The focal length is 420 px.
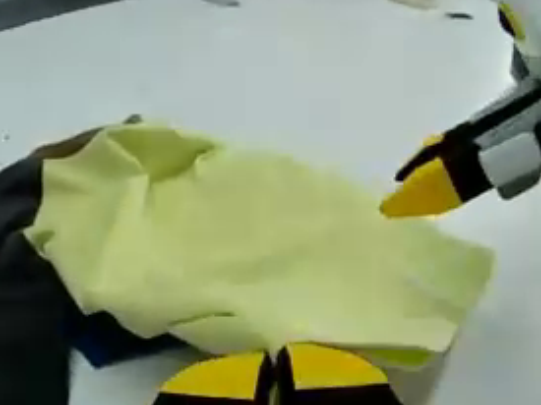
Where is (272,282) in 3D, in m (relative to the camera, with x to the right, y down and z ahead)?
(0.002, 0.059, 0.306)

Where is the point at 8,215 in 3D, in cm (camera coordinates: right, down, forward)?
(-23.2, 1.7, 32.0)

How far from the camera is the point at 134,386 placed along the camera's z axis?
0.772 ft

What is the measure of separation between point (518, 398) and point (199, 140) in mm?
363

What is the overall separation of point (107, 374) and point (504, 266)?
32.9 cm

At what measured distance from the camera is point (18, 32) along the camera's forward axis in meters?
0.79

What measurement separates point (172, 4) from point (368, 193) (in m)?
0.84

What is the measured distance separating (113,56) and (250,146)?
37.8 centimetres

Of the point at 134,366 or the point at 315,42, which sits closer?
the point at 134,366

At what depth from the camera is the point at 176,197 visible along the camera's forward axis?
1.227 feet

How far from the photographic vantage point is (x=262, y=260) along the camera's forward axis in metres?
0.32

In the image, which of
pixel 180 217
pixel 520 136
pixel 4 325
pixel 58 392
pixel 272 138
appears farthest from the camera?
pixel 272 138

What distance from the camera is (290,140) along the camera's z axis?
471 mm

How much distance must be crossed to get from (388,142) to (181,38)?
0.47 meters

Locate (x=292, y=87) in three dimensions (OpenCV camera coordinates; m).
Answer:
(0.032, -0.165, 0.585)

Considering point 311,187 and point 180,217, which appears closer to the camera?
point 180,217

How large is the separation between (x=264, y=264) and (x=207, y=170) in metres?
0.13

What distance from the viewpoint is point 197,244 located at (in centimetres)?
32.9

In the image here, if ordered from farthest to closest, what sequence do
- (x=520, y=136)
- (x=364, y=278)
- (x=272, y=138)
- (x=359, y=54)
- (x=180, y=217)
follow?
(x=359, y=54) > (x=272, y=138) > (x=180, y=217) > (x=364, y=278) > (x=520, y=136)

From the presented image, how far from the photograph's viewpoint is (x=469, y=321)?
28.5cm

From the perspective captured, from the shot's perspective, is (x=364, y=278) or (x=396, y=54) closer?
(x=364, y=278)

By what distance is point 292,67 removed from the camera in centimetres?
64.9

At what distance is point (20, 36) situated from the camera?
76.7cm
